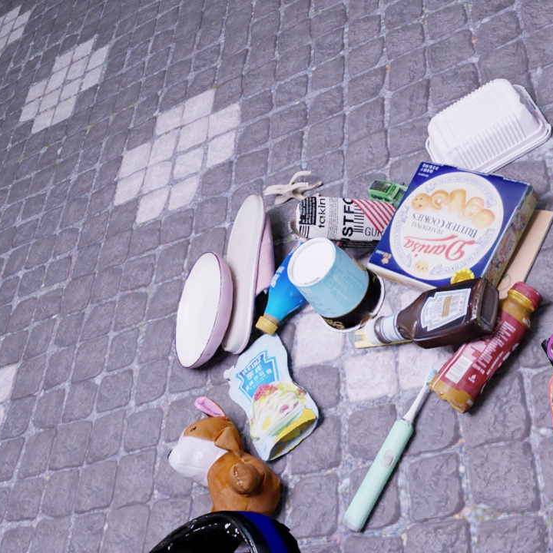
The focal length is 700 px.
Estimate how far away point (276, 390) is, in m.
1.01
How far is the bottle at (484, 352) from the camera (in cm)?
87.1
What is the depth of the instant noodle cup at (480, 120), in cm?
105.9
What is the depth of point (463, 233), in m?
0.95
